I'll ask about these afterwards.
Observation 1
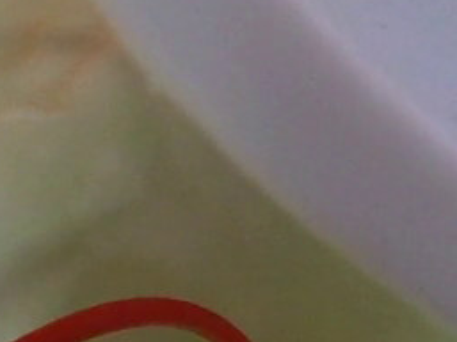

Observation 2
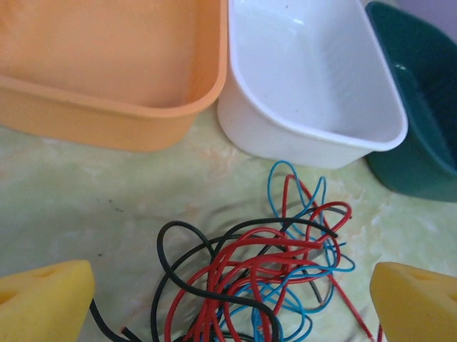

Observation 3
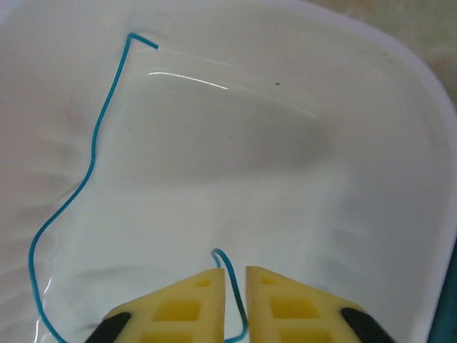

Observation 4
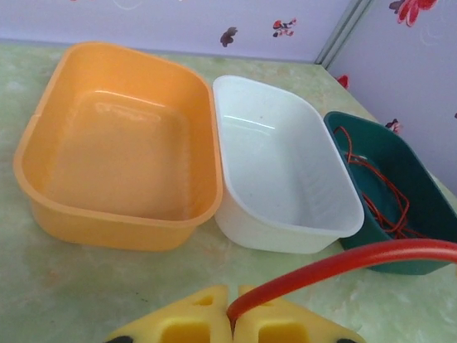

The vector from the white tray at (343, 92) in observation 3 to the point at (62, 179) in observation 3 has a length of 13.6cm.
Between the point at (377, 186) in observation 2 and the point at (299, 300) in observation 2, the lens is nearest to the point at (299, 300) in observation 2.
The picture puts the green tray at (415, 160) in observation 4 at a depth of 48.7cm.
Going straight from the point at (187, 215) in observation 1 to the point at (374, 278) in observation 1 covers 2.6cm.
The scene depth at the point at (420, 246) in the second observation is 26.9cm.
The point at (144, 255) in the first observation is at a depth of 8.9cm.
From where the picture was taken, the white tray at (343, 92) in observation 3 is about 11.5cm away.
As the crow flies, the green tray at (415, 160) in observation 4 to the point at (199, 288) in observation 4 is 38.6cm.
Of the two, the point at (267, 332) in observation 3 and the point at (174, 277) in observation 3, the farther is the point at (174, 277) in observation 3.
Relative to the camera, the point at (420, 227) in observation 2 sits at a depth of 28.1cm.
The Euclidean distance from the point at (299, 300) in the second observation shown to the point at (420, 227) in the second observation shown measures 17.3cm.
